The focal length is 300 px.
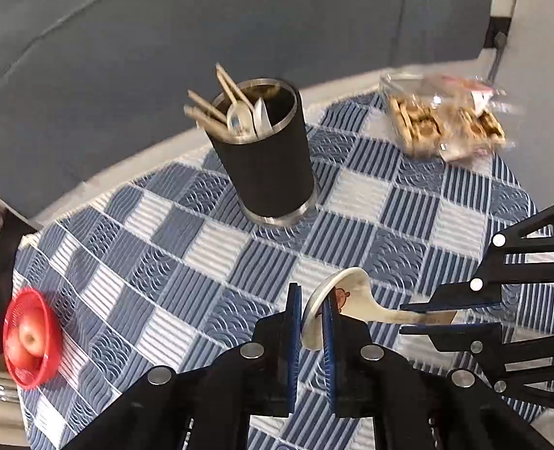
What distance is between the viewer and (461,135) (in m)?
0.372

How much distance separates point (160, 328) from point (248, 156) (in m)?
0.259

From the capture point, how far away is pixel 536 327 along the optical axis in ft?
0.845

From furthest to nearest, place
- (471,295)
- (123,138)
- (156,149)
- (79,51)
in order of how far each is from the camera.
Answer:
(156,149) → (123,138) → (79,51) → (471,295)

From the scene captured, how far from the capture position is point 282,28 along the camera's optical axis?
0.394 metres

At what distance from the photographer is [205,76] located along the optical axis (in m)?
0.439

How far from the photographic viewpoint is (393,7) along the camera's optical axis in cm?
38.0

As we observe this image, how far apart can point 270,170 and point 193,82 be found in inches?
10.12

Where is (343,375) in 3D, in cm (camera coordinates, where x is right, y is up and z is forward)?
(1.7, -4.1, 7.1)

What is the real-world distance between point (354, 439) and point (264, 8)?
576 millimetres

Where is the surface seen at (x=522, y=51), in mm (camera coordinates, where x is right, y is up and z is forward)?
(538, 395, 411)

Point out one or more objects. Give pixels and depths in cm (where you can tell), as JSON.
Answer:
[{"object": "black utensil cup", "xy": [269, 167], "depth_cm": 30.9}, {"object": "apple", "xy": [30, 341]}]

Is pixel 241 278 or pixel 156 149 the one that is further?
pixel 156 149

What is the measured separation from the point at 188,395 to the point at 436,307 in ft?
0.450

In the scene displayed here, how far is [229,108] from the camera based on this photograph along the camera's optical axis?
0.973 feet

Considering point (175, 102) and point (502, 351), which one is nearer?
point (502, 351)

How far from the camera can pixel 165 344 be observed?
0.358 meters

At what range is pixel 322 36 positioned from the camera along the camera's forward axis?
420mm
